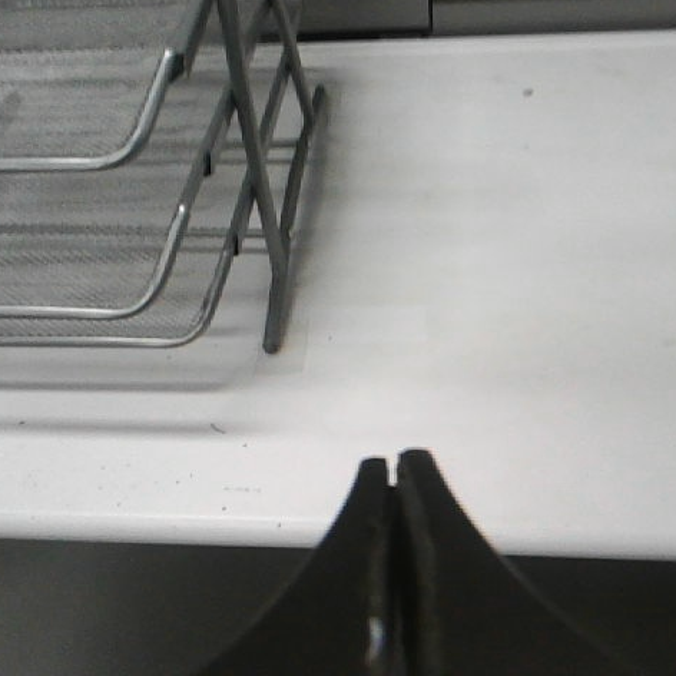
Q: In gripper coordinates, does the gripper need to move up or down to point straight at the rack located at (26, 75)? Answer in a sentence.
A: To aim directly at the rack located at (26, 75), the end effector must shift, in its own frame, up.
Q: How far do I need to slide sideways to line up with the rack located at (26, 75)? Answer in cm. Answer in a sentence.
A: The lateral shift required before the jaws line up with the rack located at (26, 75) is 20.4cm to the left.
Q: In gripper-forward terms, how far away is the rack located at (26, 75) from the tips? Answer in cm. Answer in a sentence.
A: The forward offset of the rack located at (26, 75) from the gripper's fingertips along the gripper's pointing direction is 31.2cm.
